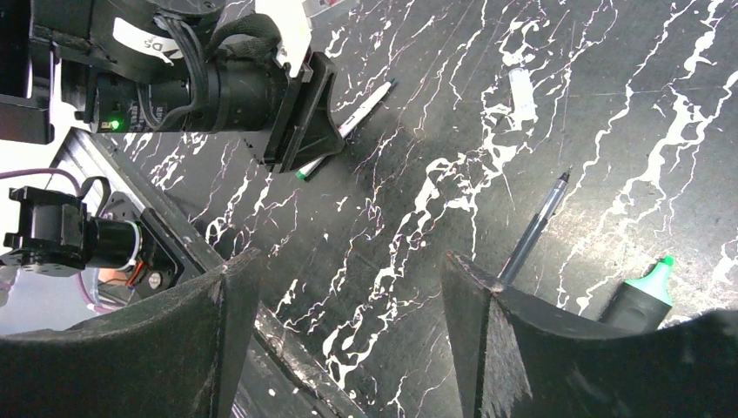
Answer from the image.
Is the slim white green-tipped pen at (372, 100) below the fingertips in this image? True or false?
False
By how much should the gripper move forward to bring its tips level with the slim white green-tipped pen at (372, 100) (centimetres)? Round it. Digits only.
23
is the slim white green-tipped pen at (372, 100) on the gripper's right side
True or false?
True
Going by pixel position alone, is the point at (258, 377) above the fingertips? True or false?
False
